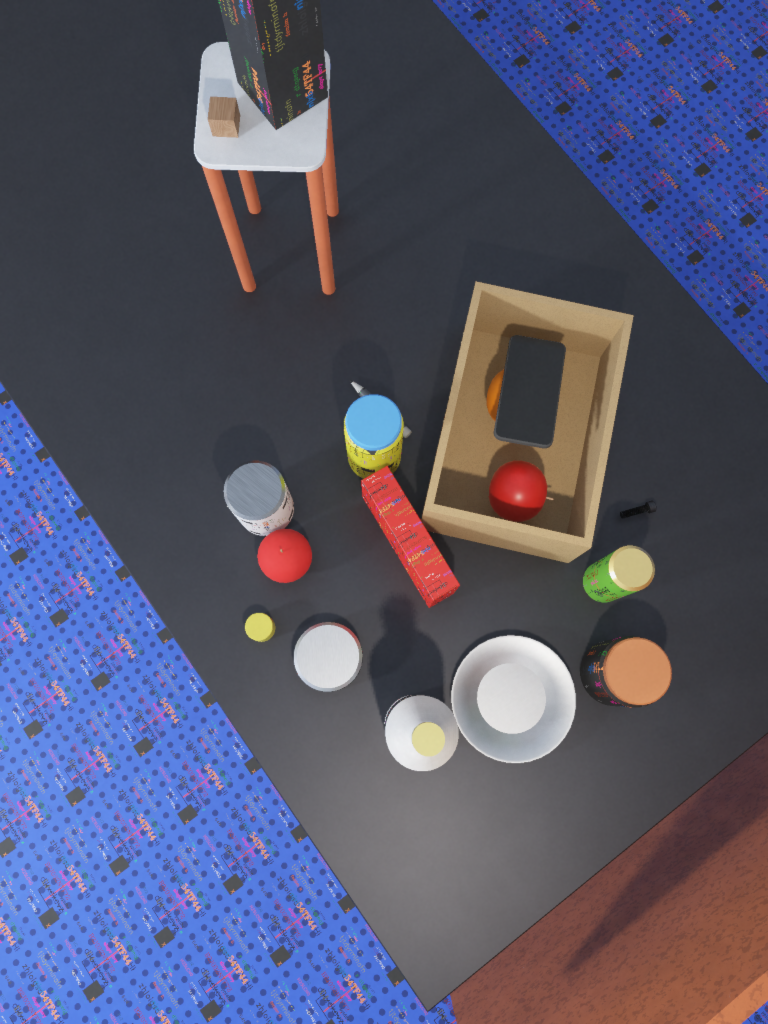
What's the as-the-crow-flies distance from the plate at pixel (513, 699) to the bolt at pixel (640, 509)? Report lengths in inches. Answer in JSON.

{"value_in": 11.8}

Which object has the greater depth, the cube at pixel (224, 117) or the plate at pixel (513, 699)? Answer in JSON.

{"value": "plate"}

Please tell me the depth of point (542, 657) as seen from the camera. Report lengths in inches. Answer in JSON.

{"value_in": 41.6}

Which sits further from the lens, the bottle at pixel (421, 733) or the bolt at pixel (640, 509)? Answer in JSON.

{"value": "bolt"}

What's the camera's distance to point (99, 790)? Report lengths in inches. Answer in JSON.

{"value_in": 64.4}

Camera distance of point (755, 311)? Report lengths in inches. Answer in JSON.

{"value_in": 73.0}

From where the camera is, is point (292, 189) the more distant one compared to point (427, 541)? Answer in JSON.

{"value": true}

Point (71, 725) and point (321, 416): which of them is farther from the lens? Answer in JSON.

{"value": "point (71, 725)"}

